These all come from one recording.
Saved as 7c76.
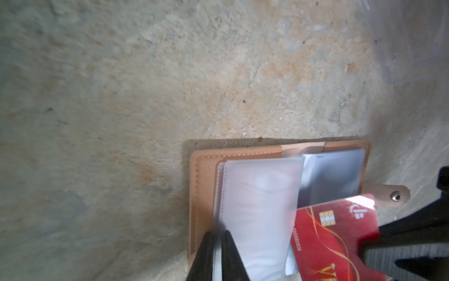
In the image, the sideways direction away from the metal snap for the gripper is left.
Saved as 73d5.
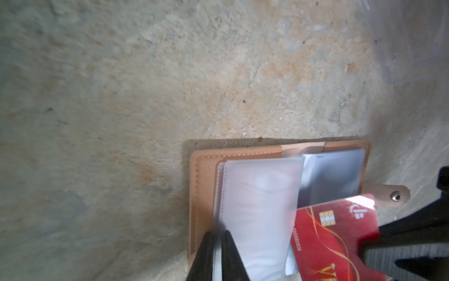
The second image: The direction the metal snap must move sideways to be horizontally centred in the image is left.
